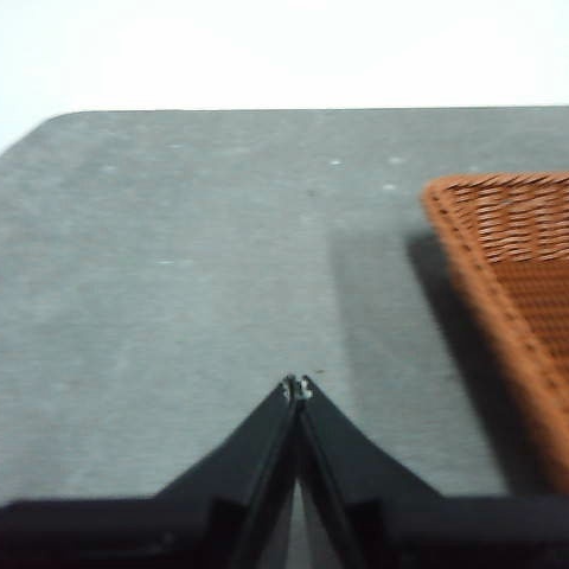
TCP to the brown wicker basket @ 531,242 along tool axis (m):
0.258
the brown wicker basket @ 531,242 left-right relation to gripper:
right
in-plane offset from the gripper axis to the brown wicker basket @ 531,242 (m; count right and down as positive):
(0.168, 0.035)
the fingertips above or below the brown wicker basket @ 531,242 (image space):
below
